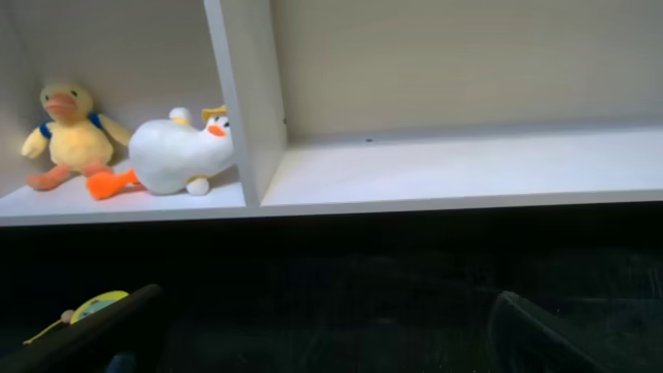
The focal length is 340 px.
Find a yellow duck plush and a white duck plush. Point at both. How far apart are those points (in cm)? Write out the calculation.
Yellow duck plush: pixel (81, 148), depth ≈ 40.6 cm
White duck plush: pixel (180, 154), depth ≈ 32.7 cm
Gap across the image ≈ 15.7 cm
Depth gap = 40.6 - 32.7 = 7.9 cm
Distance = sqrt(gap across the image^2 + depth gap^2) = sqrt(15.7^2 + 7.9^2) = 17.6 cm
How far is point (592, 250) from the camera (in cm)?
35.4
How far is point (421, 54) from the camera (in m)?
0.421
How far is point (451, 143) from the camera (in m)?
0.417
